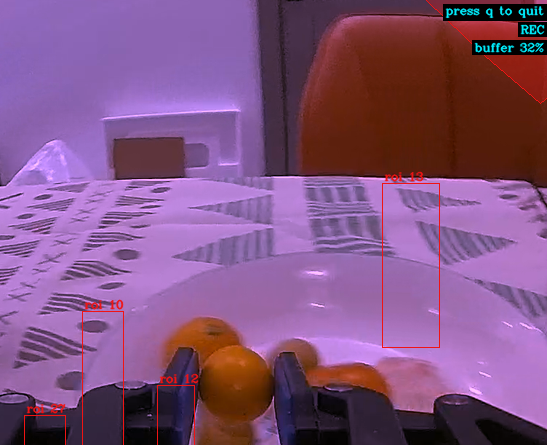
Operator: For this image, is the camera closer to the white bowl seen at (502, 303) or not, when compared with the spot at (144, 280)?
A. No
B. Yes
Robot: B
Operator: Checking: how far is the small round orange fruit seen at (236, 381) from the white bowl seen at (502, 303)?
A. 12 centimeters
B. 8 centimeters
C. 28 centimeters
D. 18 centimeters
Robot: D
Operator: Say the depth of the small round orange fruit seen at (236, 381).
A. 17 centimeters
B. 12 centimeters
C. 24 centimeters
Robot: B
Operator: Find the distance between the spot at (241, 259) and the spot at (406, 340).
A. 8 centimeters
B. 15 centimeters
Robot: B
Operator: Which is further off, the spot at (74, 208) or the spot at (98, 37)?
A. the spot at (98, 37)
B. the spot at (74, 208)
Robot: A
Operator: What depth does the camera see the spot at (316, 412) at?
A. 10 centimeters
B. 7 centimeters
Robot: A
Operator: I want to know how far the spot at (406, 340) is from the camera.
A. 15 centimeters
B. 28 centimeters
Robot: B
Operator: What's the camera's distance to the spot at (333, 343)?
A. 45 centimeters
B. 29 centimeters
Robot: B
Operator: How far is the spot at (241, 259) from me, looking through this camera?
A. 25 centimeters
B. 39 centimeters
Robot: B
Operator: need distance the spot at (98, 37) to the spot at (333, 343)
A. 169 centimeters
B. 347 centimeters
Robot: A
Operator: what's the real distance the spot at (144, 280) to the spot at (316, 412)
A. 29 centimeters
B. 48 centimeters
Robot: A
